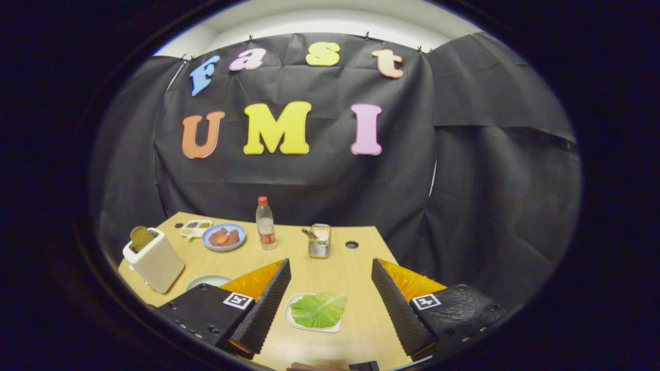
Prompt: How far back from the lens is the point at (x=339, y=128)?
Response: Approx. 78.0cm

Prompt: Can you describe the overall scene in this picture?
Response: A fisheye view shows a light wooden table with food, a bottle and a white toaster on it, with two gripper fingers reaching in from the bottom. Behind the table hangs dark fabric decorated with large colourful letters.

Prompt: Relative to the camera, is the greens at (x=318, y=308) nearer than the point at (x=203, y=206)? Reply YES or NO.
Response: YES

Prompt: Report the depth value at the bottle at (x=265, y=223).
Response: Approx. 52.4cm

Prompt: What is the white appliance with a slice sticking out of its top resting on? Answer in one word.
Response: Table

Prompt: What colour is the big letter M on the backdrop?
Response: The letter M is yellow.

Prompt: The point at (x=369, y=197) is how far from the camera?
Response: Approx. 90.9cm

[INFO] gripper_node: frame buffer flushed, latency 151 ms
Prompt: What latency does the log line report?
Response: The log line reports a latency of 151 ms.

